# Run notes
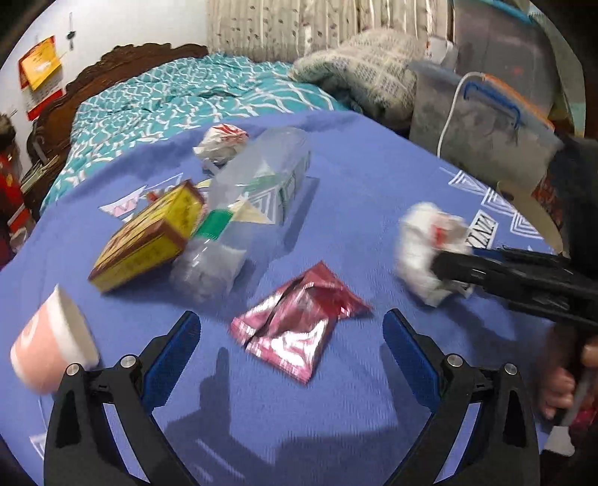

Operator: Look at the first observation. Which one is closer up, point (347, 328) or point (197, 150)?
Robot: point (347, 328)
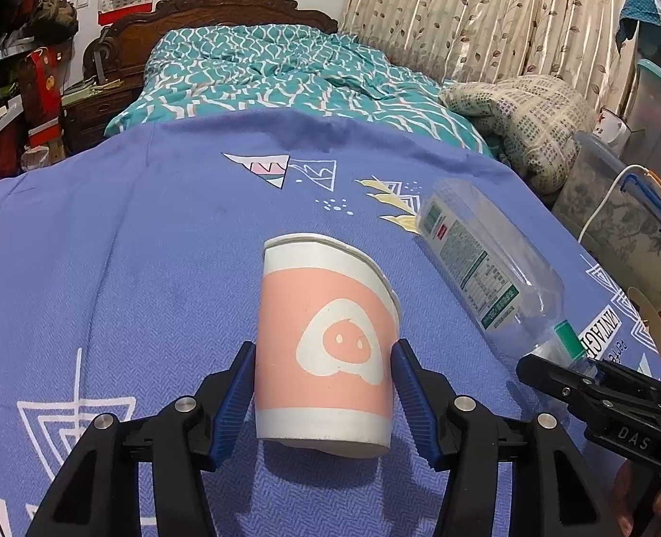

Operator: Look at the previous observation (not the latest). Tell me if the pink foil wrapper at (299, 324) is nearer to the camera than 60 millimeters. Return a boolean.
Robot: false
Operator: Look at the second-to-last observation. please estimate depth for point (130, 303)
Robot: 149 millimeters
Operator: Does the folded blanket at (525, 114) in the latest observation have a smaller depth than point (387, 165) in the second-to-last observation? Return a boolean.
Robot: false
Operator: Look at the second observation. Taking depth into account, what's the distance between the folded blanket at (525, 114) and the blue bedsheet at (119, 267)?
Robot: 802 millimeters
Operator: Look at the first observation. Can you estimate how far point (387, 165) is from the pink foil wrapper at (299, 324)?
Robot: 267 millimeters
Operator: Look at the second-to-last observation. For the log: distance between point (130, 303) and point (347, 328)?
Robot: 169 millimeters
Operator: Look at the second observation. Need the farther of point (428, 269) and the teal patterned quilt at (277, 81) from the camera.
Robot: the teal patterned quilt at (277, 81)
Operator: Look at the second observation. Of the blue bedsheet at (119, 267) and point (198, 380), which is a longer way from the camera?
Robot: the blue bedsheet at (119, 267)
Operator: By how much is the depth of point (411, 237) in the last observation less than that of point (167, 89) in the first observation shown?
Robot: 737 millimeters
